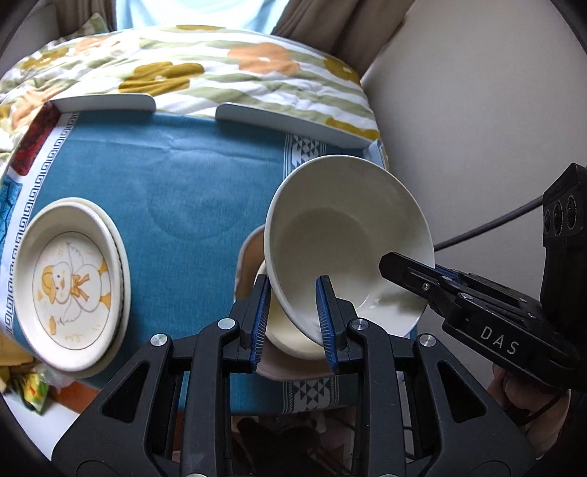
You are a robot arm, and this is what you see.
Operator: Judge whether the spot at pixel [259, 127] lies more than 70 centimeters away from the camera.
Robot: nope
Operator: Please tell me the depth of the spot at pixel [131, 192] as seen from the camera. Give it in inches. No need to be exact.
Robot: 9 inches
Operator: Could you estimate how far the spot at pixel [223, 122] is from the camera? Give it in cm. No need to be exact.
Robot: 30 centimeters
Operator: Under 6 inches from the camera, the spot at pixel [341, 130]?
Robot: nope
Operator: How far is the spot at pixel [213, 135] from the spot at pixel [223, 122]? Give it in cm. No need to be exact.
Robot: 3 centimeters
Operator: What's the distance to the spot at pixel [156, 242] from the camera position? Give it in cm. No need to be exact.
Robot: 22 centimeters
